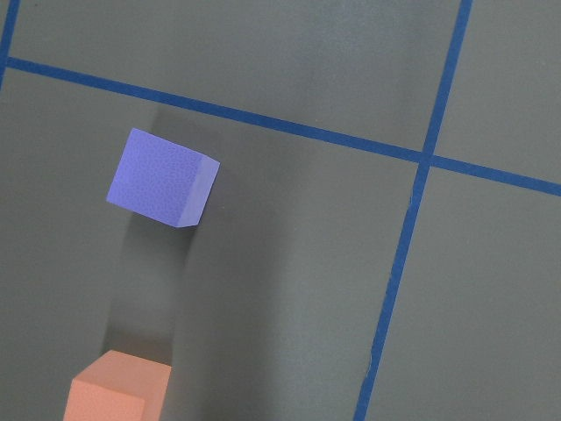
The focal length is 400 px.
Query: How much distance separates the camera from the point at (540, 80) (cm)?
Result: 35.0 cm.
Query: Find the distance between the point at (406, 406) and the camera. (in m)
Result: 0.364 m.
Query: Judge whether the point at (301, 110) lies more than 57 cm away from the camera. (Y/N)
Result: N.
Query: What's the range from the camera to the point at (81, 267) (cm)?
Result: 37.7 cm.
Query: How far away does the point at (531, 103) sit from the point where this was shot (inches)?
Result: 13.8 in.
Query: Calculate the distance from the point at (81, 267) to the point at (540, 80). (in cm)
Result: 44.5 cm.
